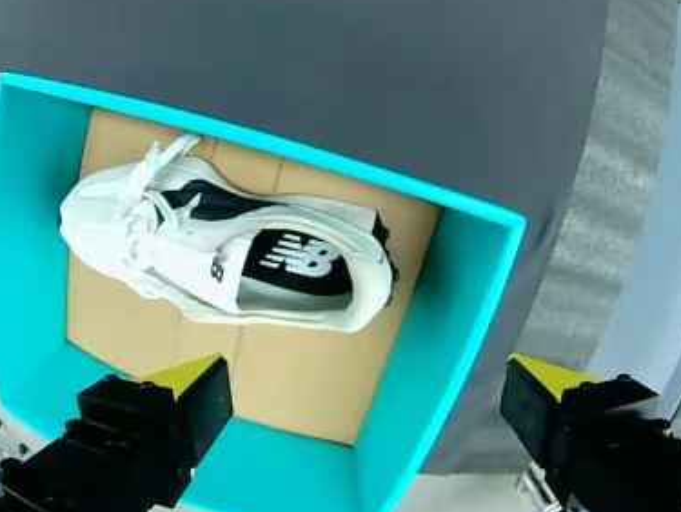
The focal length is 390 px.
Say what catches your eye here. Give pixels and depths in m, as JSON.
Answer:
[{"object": "shoebox", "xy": [425, 344], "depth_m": 0.284}]

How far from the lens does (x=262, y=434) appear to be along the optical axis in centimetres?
37.3

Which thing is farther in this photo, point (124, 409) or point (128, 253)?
point (128, 253)

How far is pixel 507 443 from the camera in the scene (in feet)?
1.373

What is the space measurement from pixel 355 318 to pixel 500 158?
209 mm

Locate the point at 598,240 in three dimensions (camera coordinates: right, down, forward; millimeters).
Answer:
(278, -10, 349)

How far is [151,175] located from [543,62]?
35.8 cm

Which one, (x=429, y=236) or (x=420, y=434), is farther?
(x=429, y=236)

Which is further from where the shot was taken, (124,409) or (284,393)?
(284,393)

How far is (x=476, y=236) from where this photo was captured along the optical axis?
245mm

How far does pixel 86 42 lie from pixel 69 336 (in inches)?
12.76

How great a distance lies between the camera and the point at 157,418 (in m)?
0.072

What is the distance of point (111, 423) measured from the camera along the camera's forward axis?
7.2 centimetres

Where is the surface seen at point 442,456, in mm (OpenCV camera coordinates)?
(117, 247, 410)

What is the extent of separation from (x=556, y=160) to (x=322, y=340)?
0.942 feet

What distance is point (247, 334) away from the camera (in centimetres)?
35.9

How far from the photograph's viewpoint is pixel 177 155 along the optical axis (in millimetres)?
267

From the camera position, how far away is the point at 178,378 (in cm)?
9.5
